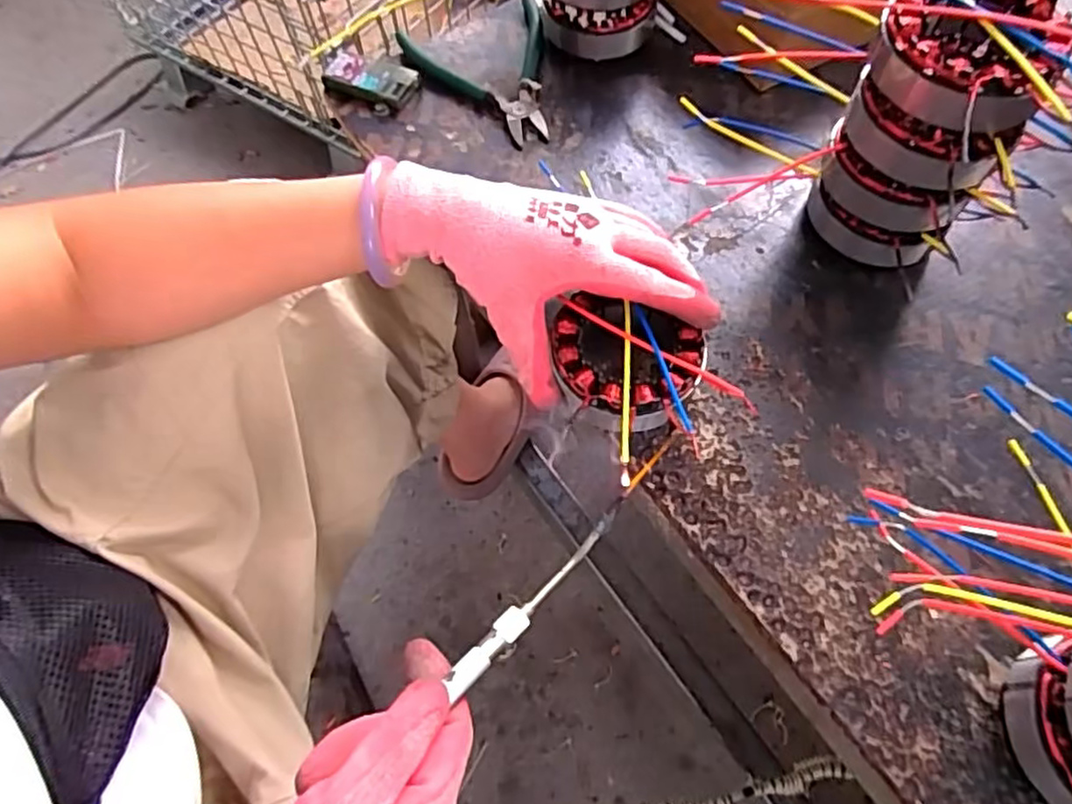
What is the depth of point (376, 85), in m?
0.51
